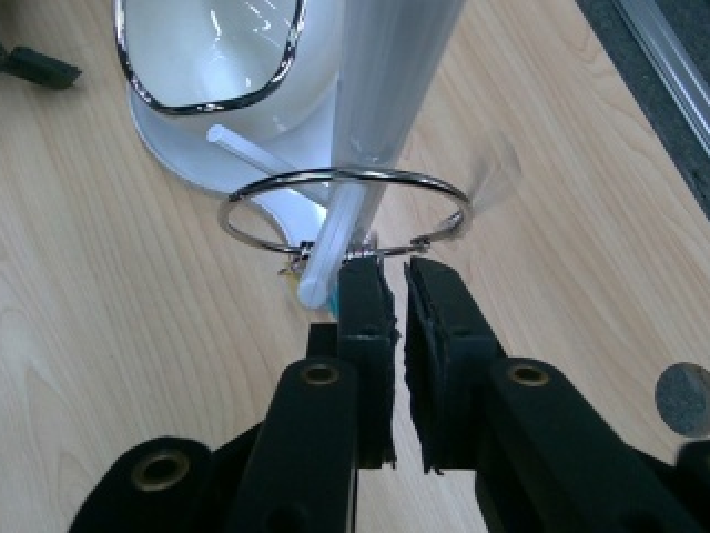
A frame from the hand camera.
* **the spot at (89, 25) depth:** 347 mm
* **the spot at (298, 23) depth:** 233 mm
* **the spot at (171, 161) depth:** 319 mm
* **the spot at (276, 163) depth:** 176 mm
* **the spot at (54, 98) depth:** 333 mm
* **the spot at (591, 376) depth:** 325 mm
